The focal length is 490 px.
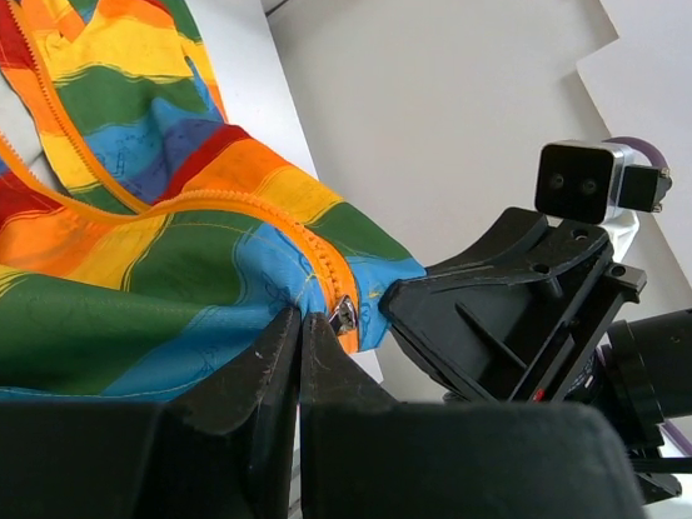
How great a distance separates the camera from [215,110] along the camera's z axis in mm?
571

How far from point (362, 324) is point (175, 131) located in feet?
1.09

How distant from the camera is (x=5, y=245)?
281 mm

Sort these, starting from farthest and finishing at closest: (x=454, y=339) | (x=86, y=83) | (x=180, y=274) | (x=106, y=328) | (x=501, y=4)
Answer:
(x=501, y=4) → (x=86, y=83) → (x=454, y=339) → (x=180, y=274) → (x=106, y=328)

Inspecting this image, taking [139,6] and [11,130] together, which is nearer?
[11,130]

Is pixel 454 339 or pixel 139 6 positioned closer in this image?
pixel 454 339

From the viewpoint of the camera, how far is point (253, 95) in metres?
0.72

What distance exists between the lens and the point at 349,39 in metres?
0.84

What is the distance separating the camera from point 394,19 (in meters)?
0.80

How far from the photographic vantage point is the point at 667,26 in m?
0.65

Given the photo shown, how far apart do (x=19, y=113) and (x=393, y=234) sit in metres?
0.58

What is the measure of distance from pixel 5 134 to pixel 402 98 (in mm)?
605

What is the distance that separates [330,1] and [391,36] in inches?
5.29

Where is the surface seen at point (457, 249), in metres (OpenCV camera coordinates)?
(0.177, -0.016, 0.790)

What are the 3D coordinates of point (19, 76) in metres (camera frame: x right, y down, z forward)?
(-0.247, -0.139, 0.355)

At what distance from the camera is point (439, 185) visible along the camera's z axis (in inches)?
31.21

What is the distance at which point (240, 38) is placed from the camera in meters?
0.74
